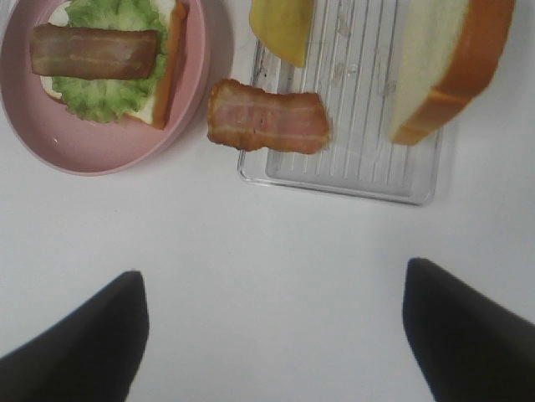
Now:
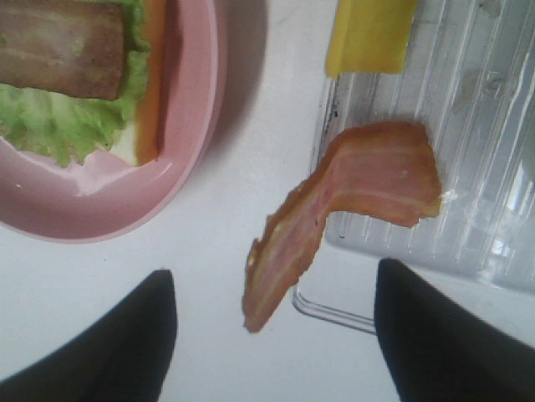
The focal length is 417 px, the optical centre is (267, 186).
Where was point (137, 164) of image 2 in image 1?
[152, 123]
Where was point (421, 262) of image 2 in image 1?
[325, 181]
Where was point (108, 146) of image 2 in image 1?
[136, 110]
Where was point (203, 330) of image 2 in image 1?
[181, 257]
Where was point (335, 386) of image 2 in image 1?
[275, 291]
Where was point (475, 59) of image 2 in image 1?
[341, 59]
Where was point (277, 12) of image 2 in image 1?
[239, 43]
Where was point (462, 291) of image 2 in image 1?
[351, 198]
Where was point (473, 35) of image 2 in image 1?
[338, 47]
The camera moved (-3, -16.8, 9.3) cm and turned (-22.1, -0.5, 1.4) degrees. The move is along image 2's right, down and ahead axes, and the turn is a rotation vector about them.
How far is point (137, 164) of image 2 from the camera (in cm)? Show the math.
In image 1: (152, 123)
Lens distortion: small
Corrected for the turn = (152, 123) rotated by (22.1, 0.5, -1.4) degrees = (135, -58)
Disparity in y = -58 - 164 = -222 px
Pixels from centre = -58 - 186 = -244 px
Depth = (focal length * move down - pixels from centre * move ahead) / disparity = (417 * (-16.8) - (-244) * 9.3) / (-222) = (-7005.6 - (-2269.2)) / (-222) = -4736.4 / (-222) = 21.3 cm
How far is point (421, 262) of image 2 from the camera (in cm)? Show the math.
In image 1: (325, 181)
Lens distortion: small
Corrected for the turn = (325, 181) rotated by (22.1, 0.5, -1.4) degrees = (332, 9)
Disparity in y = 9 - 262 = -253 px
Pixels from centre = 9 - 186 = -177 px
Depth = (focal length * move down - pixels from centre * move ahead) / disparity = (417 * (-16.8) - (-177) * 9.3) / (-253) = (-7005.6 - (-1646.1)) / (-253) = -5359.5 / (-253) = 21.2 cm
